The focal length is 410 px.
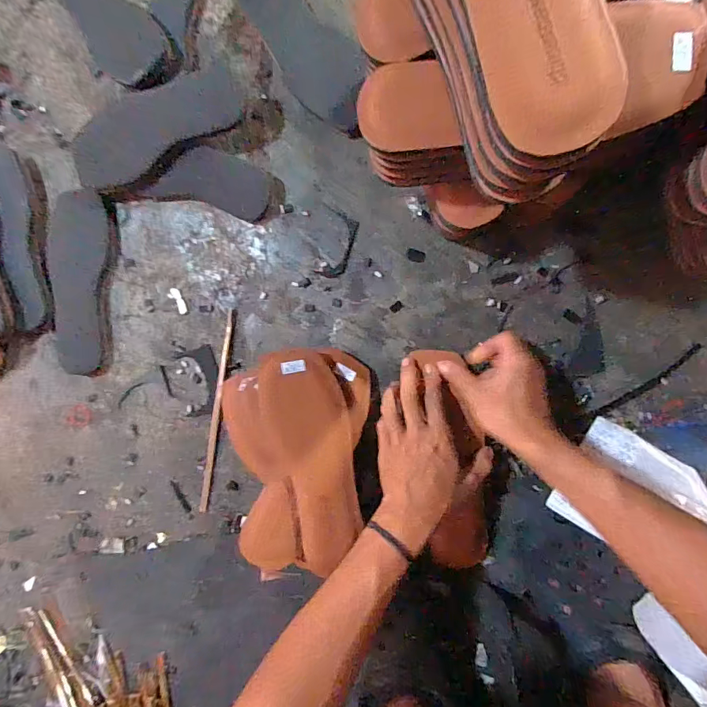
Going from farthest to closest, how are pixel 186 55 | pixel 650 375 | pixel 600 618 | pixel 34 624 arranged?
pixel 34 624 → pixel 186 55 → pixel 650 375 → pixel 600 618

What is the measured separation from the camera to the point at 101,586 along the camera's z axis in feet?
1.779

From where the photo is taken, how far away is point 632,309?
17.46 inches

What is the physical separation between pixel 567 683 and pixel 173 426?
0.502m

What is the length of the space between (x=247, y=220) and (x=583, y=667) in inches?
22.80

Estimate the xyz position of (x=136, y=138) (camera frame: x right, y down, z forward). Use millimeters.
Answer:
(-271, -268, 509)

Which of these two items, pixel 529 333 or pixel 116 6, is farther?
pixel 116 6

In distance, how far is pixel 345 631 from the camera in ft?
1.025

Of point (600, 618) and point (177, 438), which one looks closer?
point (600, 618)

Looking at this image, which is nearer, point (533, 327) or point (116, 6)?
point (533, 327)

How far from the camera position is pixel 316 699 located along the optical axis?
0.286 m

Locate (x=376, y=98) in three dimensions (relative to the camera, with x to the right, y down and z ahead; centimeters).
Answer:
(1.7, -18.8, 30.2)

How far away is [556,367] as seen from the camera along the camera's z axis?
1.482 feet

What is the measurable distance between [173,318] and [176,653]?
42.5 cm

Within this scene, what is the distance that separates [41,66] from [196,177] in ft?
0.965

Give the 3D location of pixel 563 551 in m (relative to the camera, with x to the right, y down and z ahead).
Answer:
(0.215, 0.202, 0.418)

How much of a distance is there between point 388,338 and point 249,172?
0.257m

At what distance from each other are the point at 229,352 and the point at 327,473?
0.636 ft

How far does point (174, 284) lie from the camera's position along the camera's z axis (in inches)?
20.37

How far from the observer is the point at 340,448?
1.426 feet

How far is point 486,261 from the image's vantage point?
45.4cm

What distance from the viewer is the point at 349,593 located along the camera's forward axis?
331mm

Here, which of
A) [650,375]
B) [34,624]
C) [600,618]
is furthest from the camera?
[34,624]
